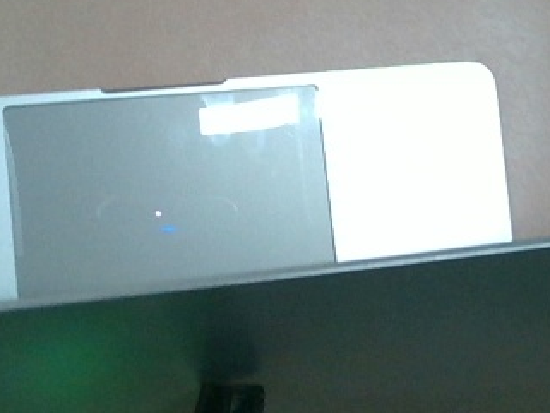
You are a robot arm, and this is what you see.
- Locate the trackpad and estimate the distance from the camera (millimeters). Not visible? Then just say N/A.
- <168, 192>, 287 mm
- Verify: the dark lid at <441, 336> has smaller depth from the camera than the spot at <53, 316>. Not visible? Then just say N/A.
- No
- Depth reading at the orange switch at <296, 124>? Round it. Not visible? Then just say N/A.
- N/A
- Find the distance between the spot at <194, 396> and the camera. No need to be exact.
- 165 mm
